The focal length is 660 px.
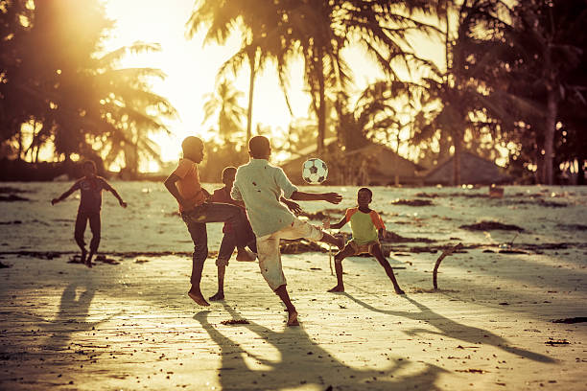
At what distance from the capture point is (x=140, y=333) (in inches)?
214

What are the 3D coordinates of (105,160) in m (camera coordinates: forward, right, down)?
(47.84, -13.73, -2.55)

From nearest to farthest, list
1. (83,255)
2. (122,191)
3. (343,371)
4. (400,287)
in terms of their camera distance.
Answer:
(343,371)
(400,287)
(83,255)
(122,191)

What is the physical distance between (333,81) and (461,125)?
7.22 metres

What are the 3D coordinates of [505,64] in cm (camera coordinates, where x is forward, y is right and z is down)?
(3622, 1172, -722)

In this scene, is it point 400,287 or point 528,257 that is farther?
point 528,257

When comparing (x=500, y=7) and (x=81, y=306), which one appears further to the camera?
(x=500, y=7)

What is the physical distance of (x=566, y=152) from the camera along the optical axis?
38625 mm

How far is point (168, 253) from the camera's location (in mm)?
12906

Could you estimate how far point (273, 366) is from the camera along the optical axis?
4.39 metres

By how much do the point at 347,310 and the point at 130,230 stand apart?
11288 millimetres

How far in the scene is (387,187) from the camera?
2439 centimetres

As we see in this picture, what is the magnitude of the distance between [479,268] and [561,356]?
20.4ft

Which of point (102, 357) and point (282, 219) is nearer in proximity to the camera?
point (102, 357)

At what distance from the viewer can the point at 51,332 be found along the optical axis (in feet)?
17.9

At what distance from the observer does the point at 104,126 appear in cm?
2822

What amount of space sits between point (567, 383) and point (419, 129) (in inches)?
1174

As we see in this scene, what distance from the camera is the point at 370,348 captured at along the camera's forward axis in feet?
16.1

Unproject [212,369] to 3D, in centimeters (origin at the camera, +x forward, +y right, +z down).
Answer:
(428, -53, 114)

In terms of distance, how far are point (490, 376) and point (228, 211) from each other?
132 inches

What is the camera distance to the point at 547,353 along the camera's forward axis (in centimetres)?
475

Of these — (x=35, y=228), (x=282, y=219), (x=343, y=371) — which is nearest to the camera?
(x=343, y=371)

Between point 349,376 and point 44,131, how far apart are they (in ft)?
86.4
